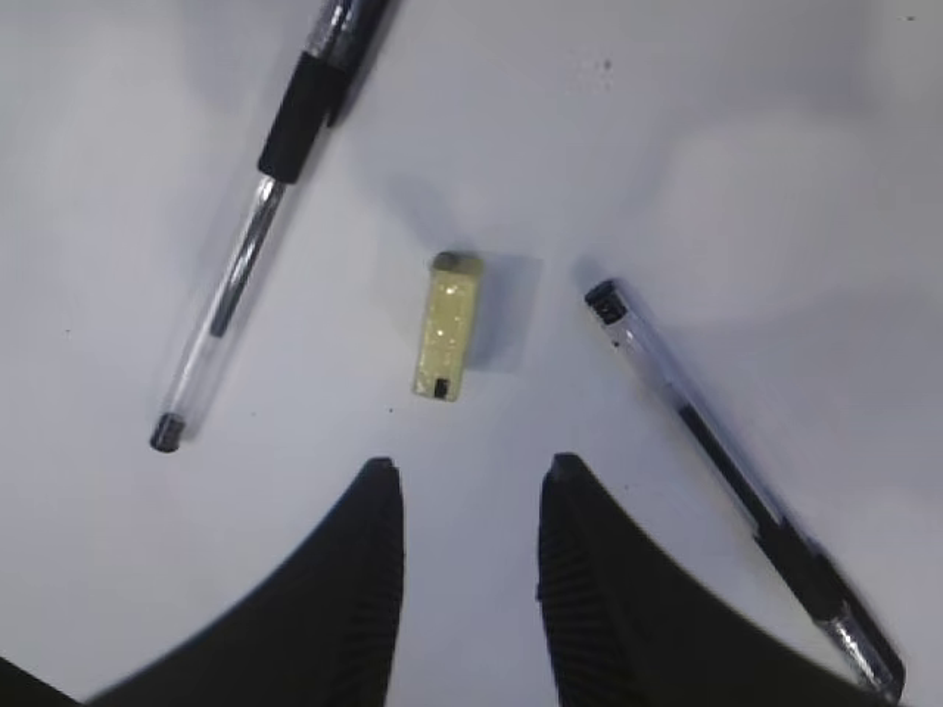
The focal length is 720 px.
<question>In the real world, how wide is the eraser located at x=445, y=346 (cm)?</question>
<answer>1.2 centimetres</answer>
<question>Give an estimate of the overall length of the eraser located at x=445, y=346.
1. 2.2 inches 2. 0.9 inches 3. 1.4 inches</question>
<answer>3</answer>
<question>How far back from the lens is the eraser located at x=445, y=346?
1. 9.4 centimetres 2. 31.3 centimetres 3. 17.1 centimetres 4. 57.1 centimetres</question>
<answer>3</answer>
